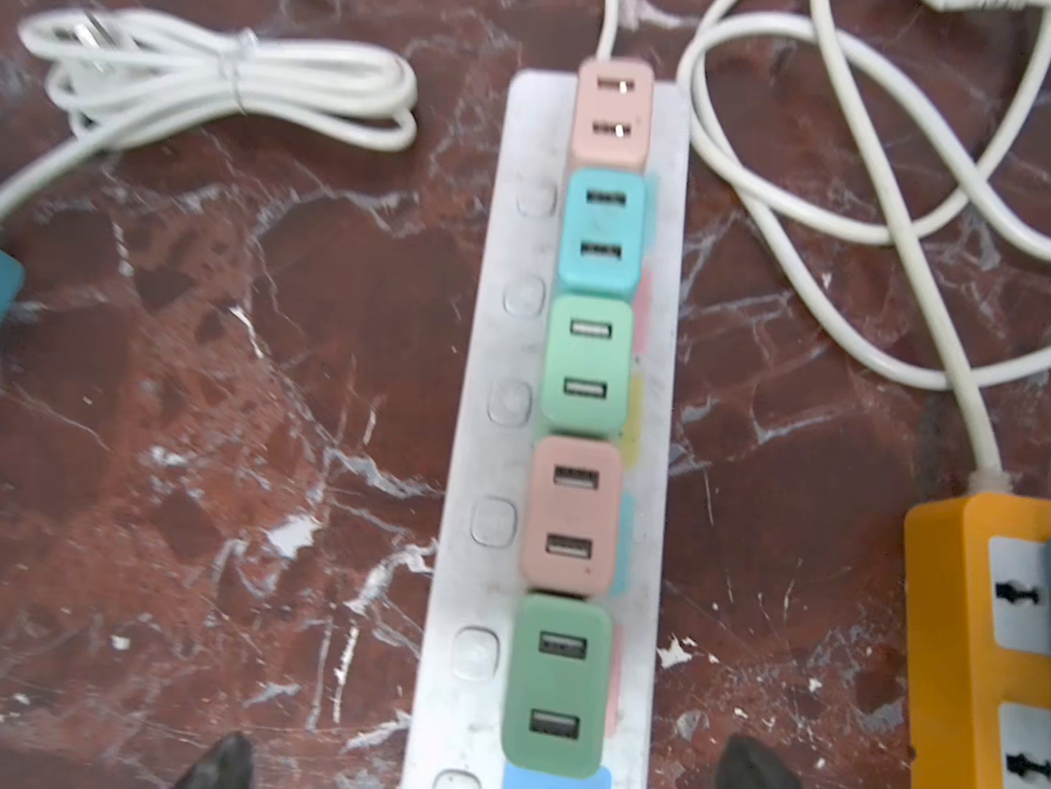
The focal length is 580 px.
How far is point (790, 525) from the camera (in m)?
0.23
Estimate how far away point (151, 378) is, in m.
0.26
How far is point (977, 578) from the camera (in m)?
0.19
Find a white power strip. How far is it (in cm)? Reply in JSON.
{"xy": [495, 463], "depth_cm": 20.2}
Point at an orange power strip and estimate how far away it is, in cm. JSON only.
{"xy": [993, 715], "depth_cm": 18.2}
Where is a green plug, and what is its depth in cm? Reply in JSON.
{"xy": [554, 682], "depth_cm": 14.9}
